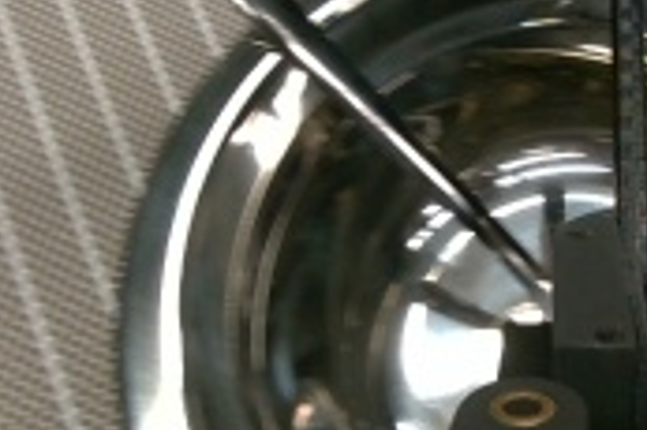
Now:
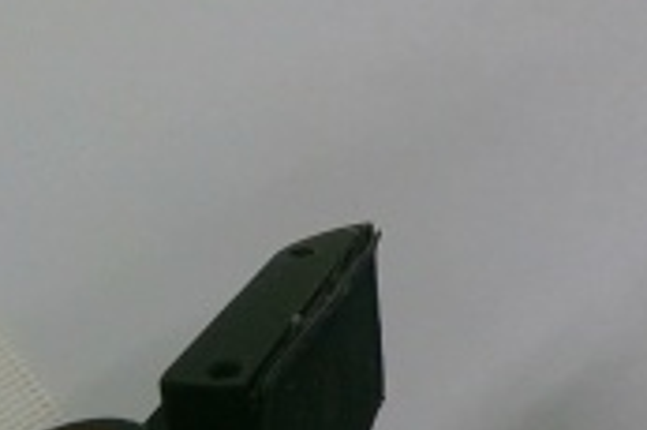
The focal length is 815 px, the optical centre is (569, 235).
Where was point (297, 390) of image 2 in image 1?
on the gripper
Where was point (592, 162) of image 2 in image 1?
out of view
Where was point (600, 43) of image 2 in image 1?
out of view
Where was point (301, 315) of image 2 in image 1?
on the gripper
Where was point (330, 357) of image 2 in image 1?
on the gripper
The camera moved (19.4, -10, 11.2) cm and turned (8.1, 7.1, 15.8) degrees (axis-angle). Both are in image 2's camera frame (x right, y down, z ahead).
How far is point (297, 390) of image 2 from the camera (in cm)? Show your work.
Same point in image 1: it moves with the camera, so can't triangulate
Depth ≈ 7.5 cm
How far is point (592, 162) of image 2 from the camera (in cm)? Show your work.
Same point in image 1: out of view, so can't triangulate
Depth ≈ 18.0 cm
